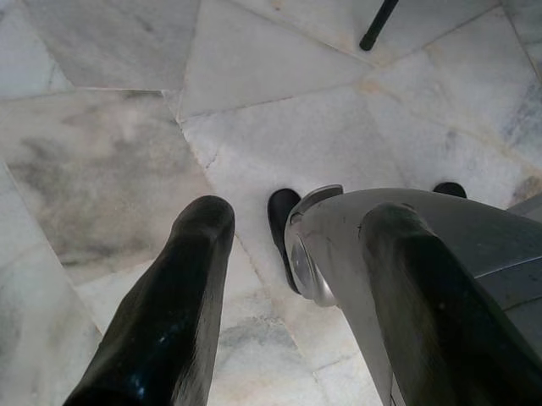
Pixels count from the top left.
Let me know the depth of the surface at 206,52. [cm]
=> 57.6cm
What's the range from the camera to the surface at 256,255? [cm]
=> 59.7cm
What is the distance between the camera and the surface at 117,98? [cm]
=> 57.7cm
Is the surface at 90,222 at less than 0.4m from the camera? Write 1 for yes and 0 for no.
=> 0
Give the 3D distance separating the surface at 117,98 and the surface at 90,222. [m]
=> 0.218m
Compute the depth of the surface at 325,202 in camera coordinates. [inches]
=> 8.7in
